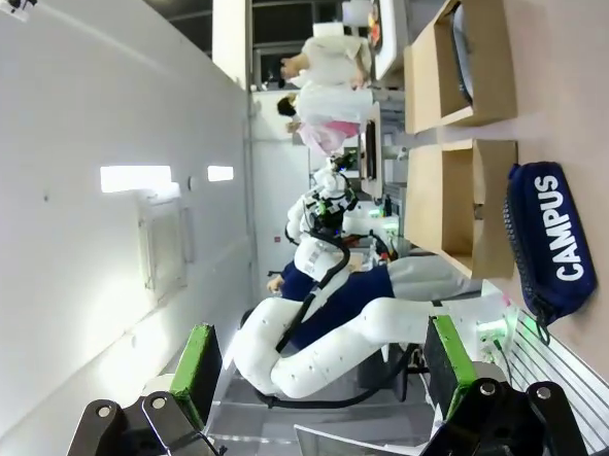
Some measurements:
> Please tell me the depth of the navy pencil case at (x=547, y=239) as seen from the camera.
The z-distance from the camera to the navy pencil case at (x=547, y=239) is 0.417 metres.
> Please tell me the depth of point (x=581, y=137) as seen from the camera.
The z-distance from the camera to point (x=581, y=137) is 0.379 metres.
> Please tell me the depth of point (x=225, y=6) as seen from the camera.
The z-distance from the camera to point (x=225, y=6) is 4.994 metres.
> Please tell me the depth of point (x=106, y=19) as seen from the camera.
The z-distance from the camera to point (x=106, y=19) is 2.026 metres.
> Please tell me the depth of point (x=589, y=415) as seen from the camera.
The z-distance from the camera to point (x=589, y=415) is 0.468 metres.
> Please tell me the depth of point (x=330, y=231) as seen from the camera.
The z-distance from the camera to point (x=330, y=231) is 1.107 metres.
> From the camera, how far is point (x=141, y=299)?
Seen from the camera, point (x=141, y=299) lies at a depth of 2.590 metres.
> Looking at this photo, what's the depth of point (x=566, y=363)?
From where the picture was taken, point (x=566, y=363) is about 0.579 metres away.
